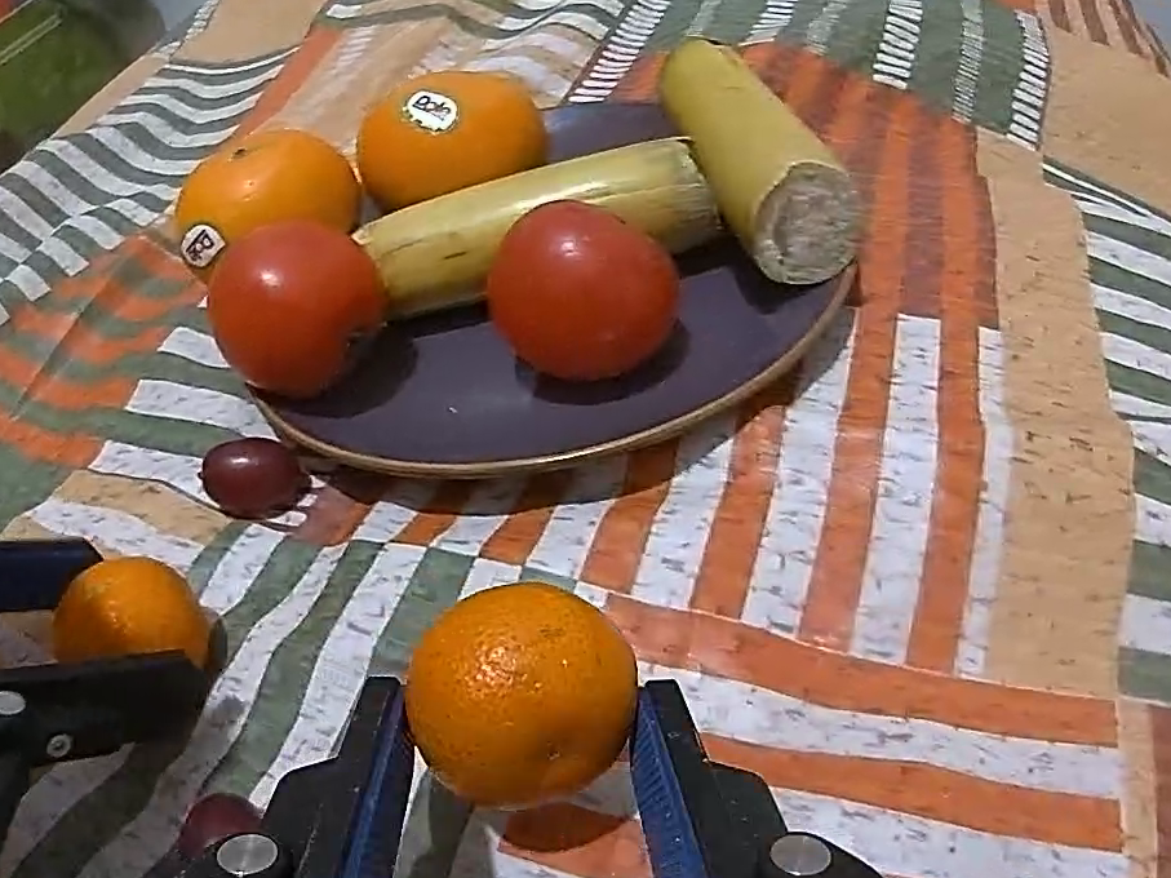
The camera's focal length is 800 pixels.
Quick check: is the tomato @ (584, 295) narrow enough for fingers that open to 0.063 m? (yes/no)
yes
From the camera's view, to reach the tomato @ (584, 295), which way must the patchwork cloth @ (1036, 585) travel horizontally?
left
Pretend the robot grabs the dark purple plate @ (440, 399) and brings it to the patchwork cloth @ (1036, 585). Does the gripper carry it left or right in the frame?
right
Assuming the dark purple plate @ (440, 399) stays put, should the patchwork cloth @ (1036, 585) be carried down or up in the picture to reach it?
up
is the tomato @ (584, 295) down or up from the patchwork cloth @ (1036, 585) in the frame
up
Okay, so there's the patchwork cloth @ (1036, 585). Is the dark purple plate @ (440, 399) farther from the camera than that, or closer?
farther
